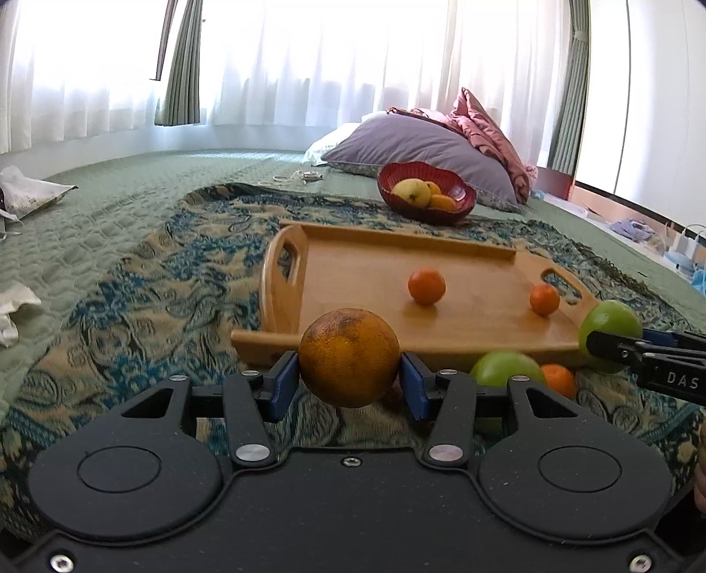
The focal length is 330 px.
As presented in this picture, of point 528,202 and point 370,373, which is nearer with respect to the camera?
point 370,373

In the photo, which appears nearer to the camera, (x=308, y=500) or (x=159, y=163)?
(x=308, y=500)

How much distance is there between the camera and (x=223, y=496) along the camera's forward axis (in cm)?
4.6

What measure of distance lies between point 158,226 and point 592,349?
549 mm

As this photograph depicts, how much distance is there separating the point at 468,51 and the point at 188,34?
146.1 cm

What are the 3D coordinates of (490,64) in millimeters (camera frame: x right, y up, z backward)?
(767, 1170, -1412)

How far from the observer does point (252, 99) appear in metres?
1.513

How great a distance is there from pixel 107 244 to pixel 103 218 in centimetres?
13.4

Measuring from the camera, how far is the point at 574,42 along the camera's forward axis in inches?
48.70

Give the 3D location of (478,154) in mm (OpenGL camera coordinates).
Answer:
(432, 416, -1007)

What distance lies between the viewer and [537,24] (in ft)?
4.079

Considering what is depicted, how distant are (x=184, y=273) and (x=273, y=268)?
117 mm

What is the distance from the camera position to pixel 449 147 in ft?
3.300

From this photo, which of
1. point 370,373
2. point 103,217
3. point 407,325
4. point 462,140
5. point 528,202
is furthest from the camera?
point 528,202

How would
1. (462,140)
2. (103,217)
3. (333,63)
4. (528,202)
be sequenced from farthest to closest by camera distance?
(333,63) → (528,202) → (462,140) → (103,217)

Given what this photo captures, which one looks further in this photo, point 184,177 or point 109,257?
point 184,177

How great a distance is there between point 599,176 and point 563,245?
112.7 cm

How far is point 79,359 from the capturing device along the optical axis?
0.169 m

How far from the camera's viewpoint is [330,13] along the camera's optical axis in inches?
51.08

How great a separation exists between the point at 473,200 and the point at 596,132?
4.459 ft

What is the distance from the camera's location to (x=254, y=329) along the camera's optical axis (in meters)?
0.252

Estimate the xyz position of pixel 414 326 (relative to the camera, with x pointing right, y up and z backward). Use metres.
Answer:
(0.054, -0.042, -0.276)

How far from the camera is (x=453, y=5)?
1.243m
